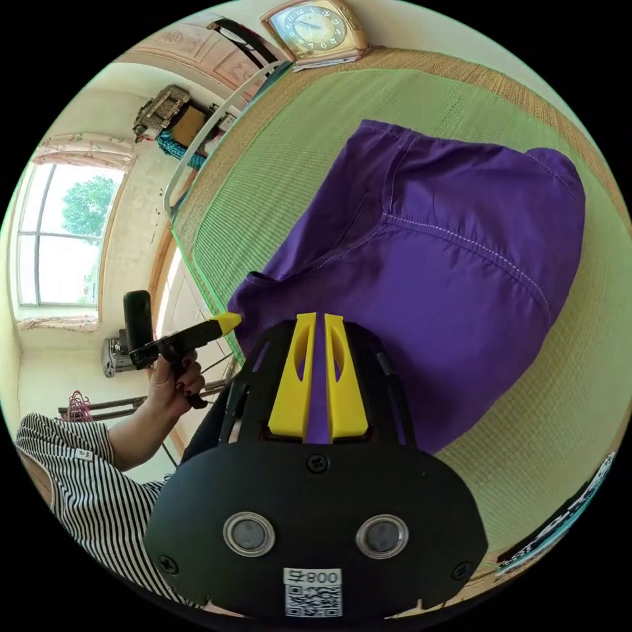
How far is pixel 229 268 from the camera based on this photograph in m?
0.346

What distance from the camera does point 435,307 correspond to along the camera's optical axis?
6.08 inches

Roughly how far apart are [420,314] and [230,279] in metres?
0.336

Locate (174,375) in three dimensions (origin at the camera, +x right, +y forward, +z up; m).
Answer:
(-0.214, 0.215, -0.082)

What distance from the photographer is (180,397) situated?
22.3 cm

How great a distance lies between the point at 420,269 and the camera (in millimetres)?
166

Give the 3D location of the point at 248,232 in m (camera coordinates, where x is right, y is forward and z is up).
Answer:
(-0.139, 0.324, 0.173)

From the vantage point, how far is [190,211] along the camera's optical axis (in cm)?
51.1

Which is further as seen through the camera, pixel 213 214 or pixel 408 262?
pixel 213 214

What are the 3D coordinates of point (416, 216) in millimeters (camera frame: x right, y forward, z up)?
(106, 166, 113)

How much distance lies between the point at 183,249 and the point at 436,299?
69.9 cm

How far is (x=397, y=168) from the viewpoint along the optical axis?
0.547 ft

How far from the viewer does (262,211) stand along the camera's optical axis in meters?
0.309

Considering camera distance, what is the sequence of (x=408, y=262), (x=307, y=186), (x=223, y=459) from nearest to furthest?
(x=223, y=459), (x=408, y=262), (x=307, y=186)

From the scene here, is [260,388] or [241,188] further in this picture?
[241,188]

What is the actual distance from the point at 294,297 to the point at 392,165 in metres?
0.209

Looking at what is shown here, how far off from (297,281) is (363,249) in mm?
91

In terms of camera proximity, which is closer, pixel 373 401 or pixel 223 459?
pixel 223 459

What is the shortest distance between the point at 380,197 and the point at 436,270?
0.115m

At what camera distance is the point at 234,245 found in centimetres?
34.6

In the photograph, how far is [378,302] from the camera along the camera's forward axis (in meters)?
0.186

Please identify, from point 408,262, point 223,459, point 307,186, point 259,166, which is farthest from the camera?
point 259,166

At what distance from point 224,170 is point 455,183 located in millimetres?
614
